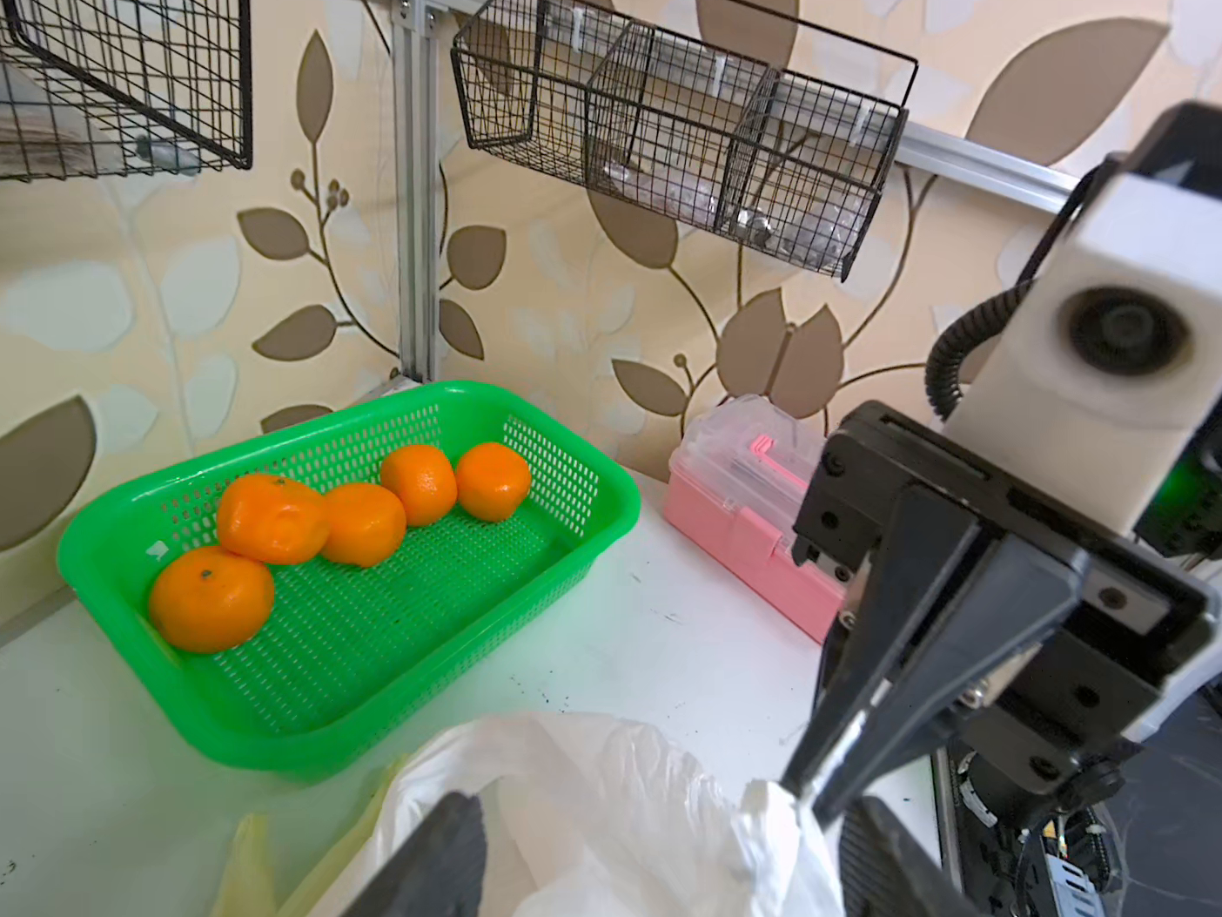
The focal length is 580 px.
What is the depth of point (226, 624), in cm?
42.2
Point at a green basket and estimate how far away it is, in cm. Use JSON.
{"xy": [103, 536], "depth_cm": 39.5}
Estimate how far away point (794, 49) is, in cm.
53.7
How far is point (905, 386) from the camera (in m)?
0.672
